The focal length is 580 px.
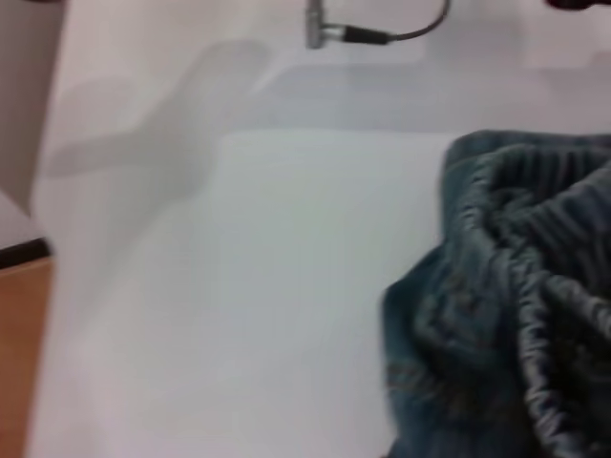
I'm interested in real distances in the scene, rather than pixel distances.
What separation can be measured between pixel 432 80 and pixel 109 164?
8.43 inches

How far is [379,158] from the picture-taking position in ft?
1.092

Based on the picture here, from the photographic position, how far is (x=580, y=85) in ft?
1.076

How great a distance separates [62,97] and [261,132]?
17.2 cm

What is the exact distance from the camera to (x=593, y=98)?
1.053ft

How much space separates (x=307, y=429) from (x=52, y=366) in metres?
0.146

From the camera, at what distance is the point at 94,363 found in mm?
301

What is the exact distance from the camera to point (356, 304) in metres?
0.281

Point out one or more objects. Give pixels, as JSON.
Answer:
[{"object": "thin cable", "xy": [383, 33]}, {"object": "brown floor strip", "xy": [20, 353]}, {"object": "gathered waist", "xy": [536, 314]}]

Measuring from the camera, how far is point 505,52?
35.4 centimetres

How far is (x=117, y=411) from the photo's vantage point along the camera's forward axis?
283mm

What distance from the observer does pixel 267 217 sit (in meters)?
0.325

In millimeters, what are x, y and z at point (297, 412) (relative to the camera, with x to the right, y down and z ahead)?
(-7, 81, 259)

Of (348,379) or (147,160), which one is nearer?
(348,379)

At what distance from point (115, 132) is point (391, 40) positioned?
0.195m

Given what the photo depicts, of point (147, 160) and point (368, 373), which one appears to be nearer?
point (368, 373)

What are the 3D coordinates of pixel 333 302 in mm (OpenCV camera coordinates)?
(11, 36, 285)
